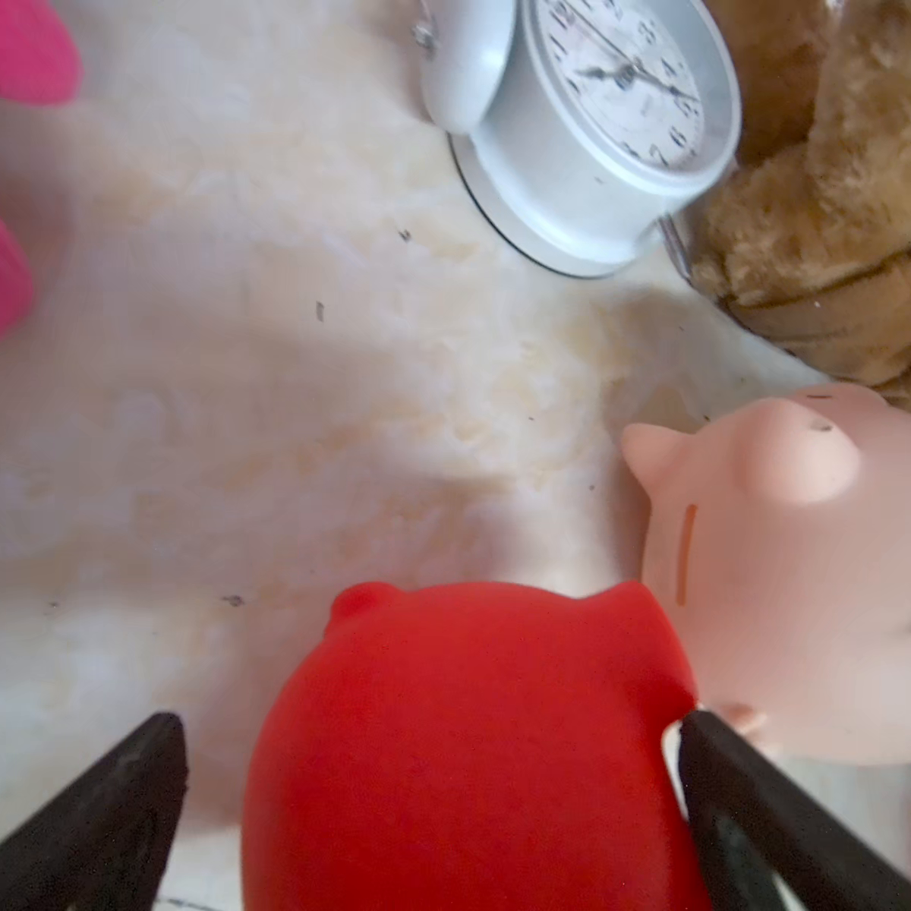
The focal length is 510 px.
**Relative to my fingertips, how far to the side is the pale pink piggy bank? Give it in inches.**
5 in right

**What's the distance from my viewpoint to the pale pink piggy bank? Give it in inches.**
about 6 in

